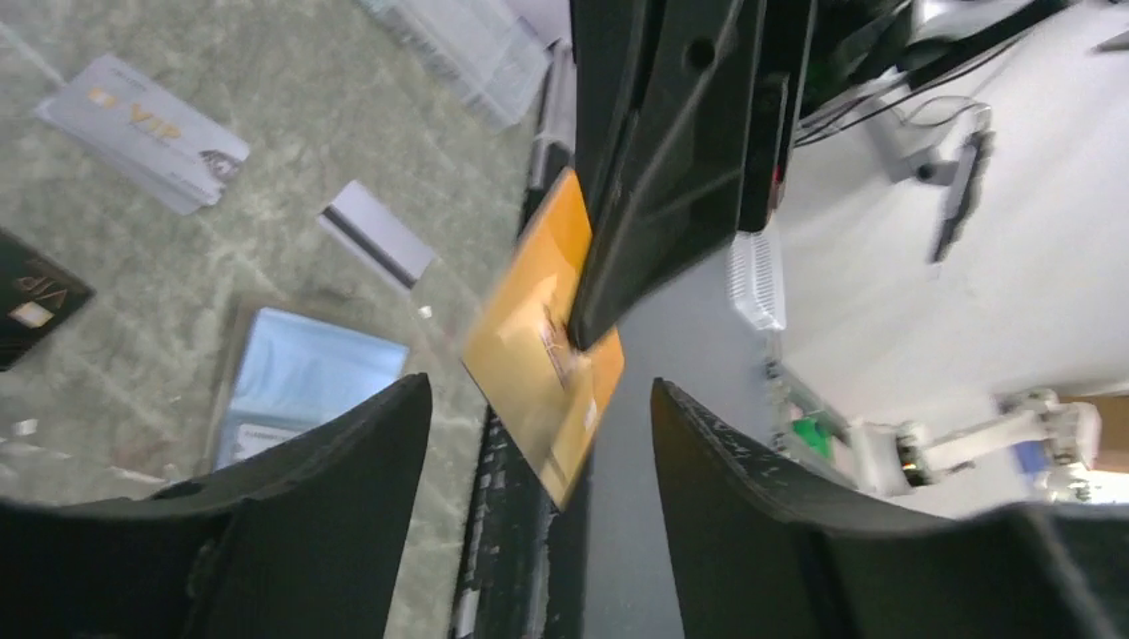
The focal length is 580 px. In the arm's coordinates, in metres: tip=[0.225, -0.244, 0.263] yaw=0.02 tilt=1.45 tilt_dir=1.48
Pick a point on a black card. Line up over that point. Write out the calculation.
Black card: pixel (44, 293)
Spot straight below the gripper: (539, 390)
Error right in the image ~ -0.114 m
Error up in the image ~ 0.089 m
Image right, in the arm's axes = (cos(yaw), sin(yaw)) = (cos(0.02), sin(0.02)) = (1.000, 0.020)
Image up, in the arm's axes = (-sin(yaw), cos(yaw)) = (-0.020, 1.000)
Move = error right * image right + error up * image up = -0.114 * (1.000, 0.020) + 0.089 * (-0.020, 1.000) = (-0.116, 0.087) m
New position = tip + move = (0.225, -0.244) + (-0.116, 0.087) = (0.109, -0.157) m
Length of the move = sqrt((-0.116)**2 + 0.087**2) = 0.145 m
Lined up before the move (within 0.02 m)? 0.145 >= 0.02, so no
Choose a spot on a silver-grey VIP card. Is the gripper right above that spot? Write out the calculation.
Silver-grey VIP card: pixel (111, 107)
Spot straight below the gripper: (539, 390)
Error right in the image ~ -0.129 m
Error up in the image ~ 0.211 m
Image right, in the arm's axes = (cos(yaw), sin(yaw)) = (cos(0.02), sin(0.02)) = (1.000, 0.020)
Image up, in the arm's axes = (-sin(yaw), cos(yaw)) = (-0.020, 1.000)
Move = error right * image right + error up * image up = -0.129 * (1.000, 0.020) + 0.211 * (-0.020, 1.000) = (-0.133, 0.208) m
New position = tip + move = (0.225, -0.244) + (-0.133, 0.208) = (0.092, -0.036) m
Length of the move = sqrt((-0.133)**2 + 0.208**2) = 0.247 m
Lined up (within 0.02 m)? 0.247 >= 0.02, so no
